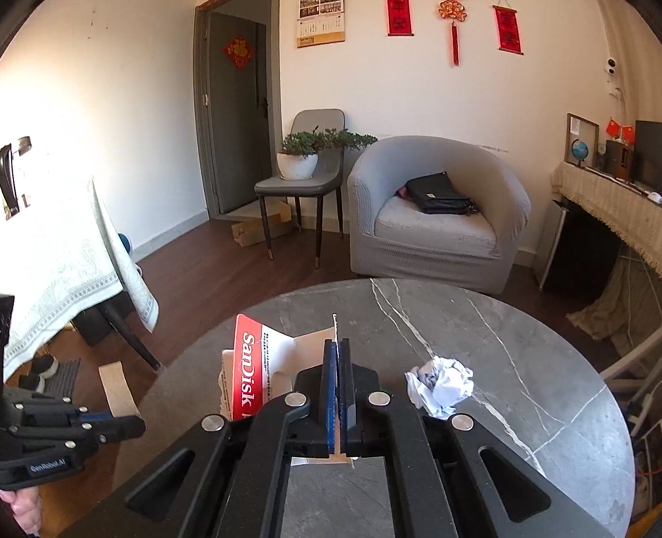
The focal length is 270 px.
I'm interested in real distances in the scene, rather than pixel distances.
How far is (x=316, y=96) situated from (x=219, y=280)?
124.3 centimetres

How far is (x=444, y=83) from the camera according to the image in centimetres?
111.1

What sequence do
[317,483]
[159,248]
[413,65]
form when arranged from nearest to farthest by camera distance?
[317,483], [413,65], [159,248]

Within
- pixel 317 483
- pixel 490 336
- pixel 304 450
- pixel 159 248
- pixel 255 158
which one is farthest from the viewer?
pixel 255 158

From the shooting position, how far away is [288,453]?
0.211 ft

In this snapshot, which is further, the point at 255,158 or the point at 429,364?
the point at 255,158

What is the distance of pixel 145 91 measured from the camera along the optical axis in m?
1.294

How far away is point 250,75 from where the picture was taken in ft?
6.799

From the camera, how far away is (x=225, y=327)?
28.6 cm

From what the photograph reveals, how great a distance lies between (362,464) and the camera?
15.3cm

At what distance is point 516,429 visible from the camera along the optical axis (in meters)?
0.154

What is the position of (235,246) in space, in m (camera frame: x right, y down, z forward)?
(-0.639, -0.151, 1.723)

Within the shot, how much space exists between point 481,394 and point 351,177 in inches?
34.37

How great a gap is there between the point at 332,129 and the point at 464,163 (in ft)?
2.434

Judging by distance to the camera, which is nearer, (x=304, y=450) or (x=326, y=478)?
(x=304, y=450)

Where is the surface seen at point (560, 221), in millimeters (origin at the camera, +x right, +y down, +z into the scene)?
(1154, -249, 968)

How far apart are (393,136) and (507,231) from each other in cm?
78.7

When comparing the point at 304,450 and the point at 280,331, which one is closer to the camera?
the point at 304,450

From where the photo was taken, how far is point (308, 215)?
1.839m

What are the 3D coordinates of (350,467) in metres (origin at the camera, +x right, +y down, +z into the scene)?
(0.013, 0.140, 0.152)

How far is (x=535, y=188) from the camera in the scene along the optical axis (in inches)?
45.76

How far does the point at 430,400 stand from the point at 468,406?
49mm

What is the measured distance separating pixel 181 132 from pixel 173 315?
5.113ft
